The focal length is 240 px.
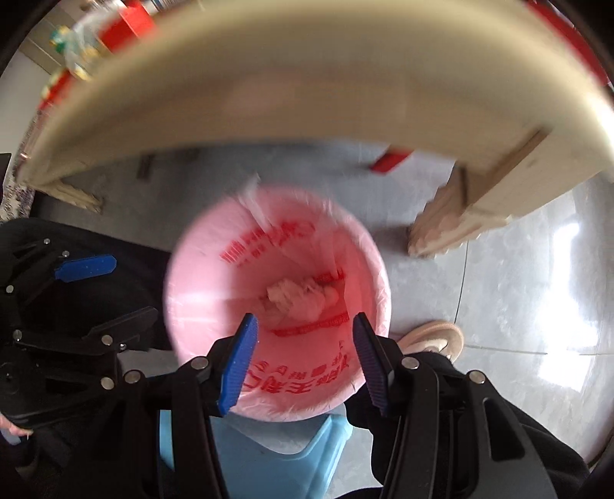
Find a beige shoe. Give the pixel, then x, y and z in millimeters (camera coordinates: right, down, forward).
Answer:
[434, 336], at (245, 146, 379)

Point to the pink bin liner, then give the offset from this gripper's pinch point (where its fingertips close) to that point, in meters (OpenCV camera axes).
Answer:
(203, 276), offset (-0.140, -0.012, 0.178)

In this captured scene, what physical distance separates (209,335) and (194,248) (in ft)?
0.41

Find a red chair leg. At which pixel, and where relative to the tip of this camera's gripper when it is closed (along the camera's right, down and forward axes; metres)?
(390, 161), offset (0.180, -0.242, 0.316)

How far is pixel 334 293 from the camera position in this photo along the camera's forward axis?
461mm

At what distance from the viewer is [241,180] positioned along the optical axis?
574 mm

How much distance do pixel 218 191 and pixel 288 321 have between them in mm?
382

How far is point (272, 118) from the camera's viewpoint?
123 mm

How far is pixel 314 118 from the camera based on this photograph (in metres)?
0.12

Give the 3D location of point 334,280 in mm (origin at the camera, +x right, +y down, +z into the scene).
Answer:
(60, 41, 460)

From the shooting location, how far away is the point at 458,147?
11.7cm

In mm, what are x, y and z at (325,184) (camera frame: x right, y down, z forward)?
(51, -172, 528)

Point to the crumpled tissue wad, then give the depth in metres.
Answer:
(299, 298), 0.474 metres

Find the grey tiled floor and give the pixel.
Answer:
(518, 299)

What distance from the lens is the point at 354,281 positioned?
311 millimetres

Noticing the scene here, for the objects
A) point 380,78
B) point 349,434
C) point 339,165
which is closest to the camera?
point 380,78

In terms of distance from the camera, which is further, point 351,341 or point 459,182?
point 351,341

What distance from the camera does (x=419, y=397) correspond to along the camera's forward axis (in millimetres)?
57

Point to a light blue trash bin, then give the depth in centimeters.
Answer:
(275, 456), 26.4 centimeters

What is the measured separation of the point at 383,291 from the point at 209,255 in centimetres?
22.5

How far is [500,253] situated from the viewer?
420 millimetres

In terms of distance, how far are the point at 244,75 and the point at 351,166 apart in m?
0.48

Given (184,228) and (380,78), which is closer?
(380,78)
